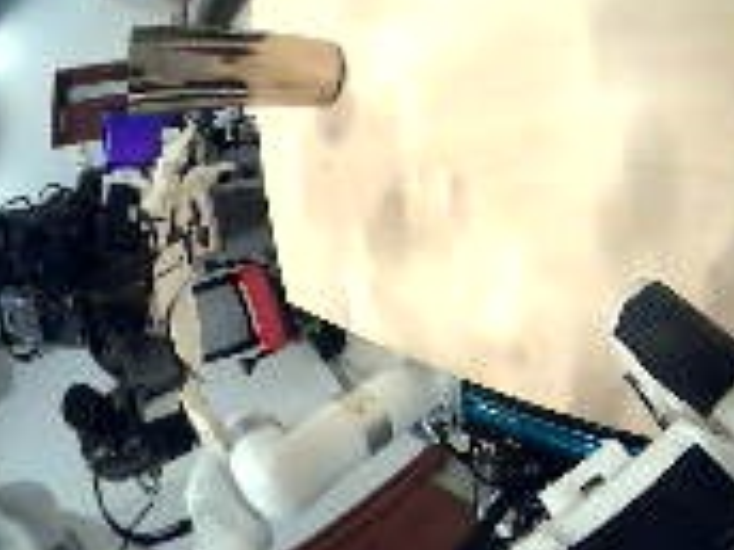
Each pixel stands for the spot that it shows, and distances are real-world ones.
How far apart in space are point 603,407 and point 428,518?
1.762 metres

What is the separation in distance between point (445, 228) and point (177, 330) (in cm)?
27.2

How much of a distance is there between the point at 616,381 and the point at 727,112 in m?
0.244

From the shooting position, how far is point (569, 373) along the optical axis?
271 millimetres

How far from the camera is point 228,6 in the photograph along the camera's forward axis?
237.6cm

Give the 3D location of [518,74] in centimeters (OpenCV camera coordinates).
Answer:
(12.5, -17.5, 22.8)

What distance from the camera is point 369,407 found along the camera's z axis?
1.412 feet

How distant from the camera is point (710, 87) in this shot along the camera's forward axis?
0.112 metres

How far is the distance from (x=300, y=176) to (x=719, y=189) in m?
0.595

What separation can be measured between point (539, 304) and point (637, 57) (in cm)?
23.2

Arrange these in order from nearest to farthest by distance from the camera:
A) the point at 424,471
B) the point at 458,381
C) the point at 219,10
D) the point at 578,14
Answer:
the point at 578,14, the point at 458,381, the point at 424,471, the point at 219,10

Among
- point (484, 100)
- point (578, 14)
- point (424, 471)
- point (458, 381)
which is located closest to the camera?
point (578, 14)

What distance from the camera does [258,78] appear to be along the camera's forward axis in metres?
0.353

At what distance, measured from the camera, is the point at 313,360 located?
8.016 feet

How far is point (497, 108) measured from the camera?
25.5cm

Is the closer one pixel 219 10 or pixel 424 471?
pixel 424 471

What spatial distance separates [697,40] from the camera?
106 mm

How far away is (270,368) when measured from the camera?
233.6cm

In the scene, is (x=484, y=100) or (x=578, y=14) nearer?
(x=578, y=14)

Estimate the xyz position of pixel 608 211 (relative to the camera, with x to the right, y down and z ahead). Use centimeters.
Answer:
(18.6, -4.8, 20.4)

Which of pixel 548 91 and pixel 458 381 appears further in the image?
pixel 458 381

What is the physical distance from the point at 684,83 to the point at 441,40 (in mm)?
237

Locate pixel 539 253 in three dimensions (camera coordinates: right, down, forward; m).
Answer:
(0.155, -0.018, 0.265)
